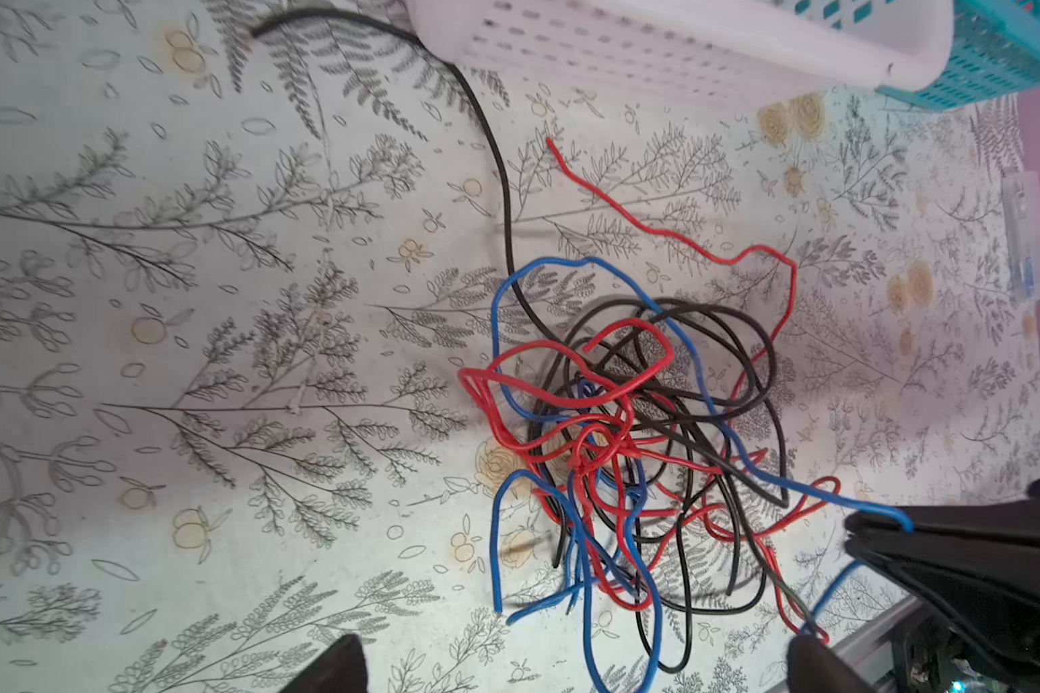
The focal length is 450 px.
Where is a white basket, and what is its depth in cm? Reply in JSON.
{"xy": [731, 42], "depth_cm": 15.0}
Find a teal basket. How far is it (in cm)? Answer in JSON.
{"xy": [1036, 29], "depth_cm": 25.7}
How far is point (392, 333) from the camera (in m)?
0.20
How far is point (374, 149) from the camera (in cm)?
19.3
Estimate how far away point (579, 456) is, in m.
0.22
